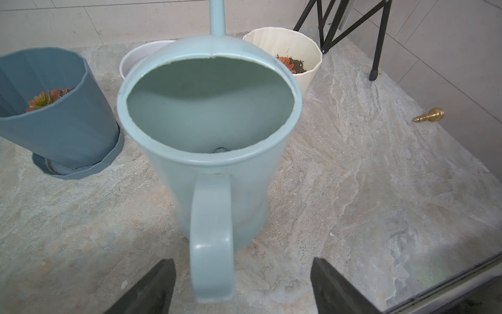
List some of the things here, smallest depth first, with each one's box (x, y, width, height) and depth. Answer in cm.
blue plastic flower pot: [0, 48, 123, 122]; 23.8 cm
succulent plant: [26, 88, 46, 24]; 24.1 cm
blue plant saucer: [32, 127, 92, 53]; 29.1 cm
cream plastic flower pot: [243, 27, 79, 68]; 37.2 cm
brass nozzle: [413, 108, 32, 15]; 40.3 cm

